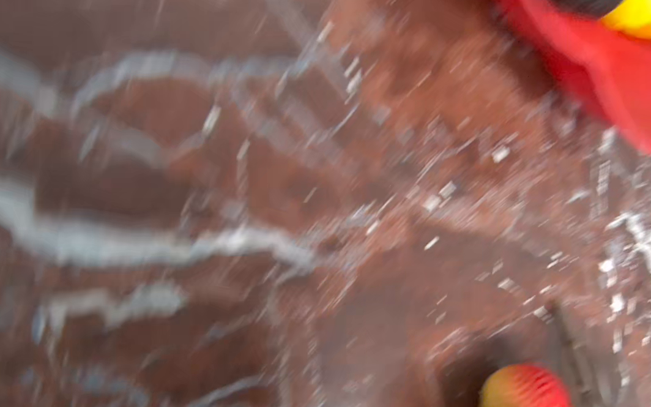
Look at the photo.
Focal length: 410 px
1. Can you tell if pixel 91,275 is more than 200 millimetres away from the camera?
No.
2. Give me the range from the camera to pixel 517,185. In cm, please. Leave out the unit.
20.9
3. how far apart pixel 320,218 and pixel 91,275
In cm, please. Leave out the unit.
7.4
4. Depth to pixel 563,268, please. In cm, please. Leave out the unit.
21.4
